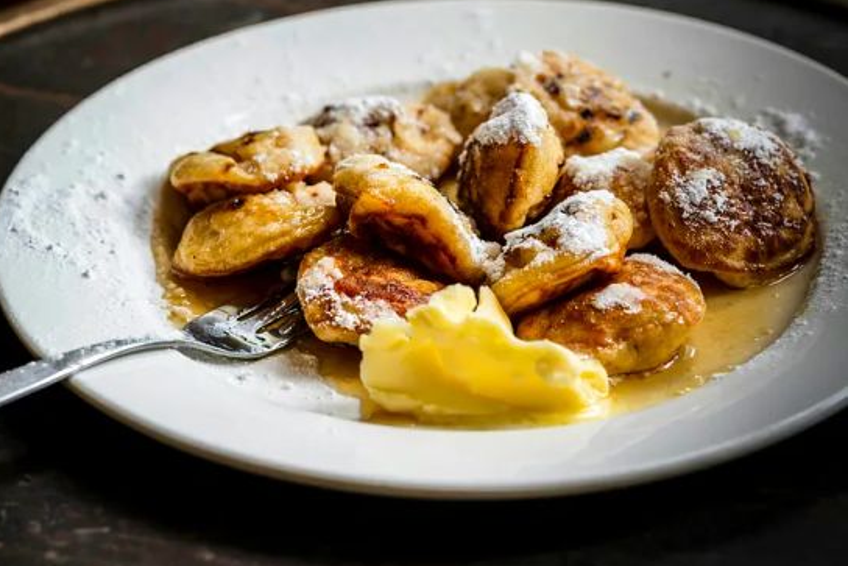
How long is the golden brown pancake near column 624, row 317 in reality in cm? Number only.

5.5

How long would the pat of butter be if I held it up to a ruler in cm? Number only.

6.9

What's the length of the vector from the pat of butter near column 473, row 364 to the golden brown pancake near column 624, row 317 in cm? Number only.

5.4

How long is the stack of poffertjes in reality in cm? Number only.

20.4

